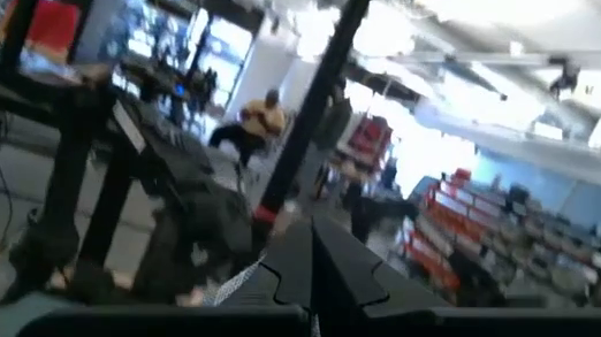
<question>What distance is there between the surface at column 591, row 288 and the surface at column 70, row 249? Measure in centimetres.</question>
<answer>about 350.3 cm</answer>
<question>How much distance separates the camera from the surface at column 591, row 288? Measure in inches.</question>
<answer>about 113.8 in</answer>
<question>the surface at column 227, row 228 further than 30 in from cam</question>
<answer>no</answer>
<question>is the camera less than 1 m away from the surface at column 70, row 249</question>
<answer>yes</answer>
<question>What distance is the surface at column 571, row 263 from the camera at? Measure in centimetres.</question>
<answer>about 303.0 cm</answer>
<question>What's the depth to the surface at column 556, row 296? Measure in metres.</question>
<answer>about 2.996 m</answer>
